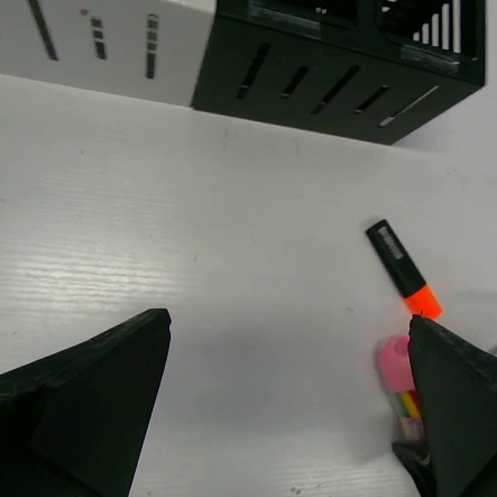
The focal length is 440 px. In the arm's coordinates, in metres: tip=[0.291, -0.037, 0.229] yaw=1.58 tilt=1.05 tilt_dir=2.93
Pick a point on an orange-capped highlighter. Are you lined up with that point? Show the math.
Orange-capped highlighter: pixel (414, 291)
Spot straight below the gripper: (199, 325)
Offset right in the image ≈ 0.191 m
Offset up in the image ≈ 0.034 m
Image right, in the arm's axes = (cos(yaw), sin(yaw)) = (cos(1.58), sin(1.58)) = (-0.009, 1.000)
Image up, in the arm's axes = (-sin(yaw), cos(yaw)) = (-1.000, -0.009)
Move = offset right × image right + offset up × image up = 0.191 × (-0.009, 1.000) + 0.034 × (-1.000, -0.009) = (-0.036, 0.191) m
Goal = tip + move = (0.291, -0.037) + (-0.036, 0.191) = (0.255, 0.154) m
Length of the move = √((-0.036)² + 0.191²) = 0.194 m
Lined up (within 0.02 m)? 0.194 ≥ 0.02, so no
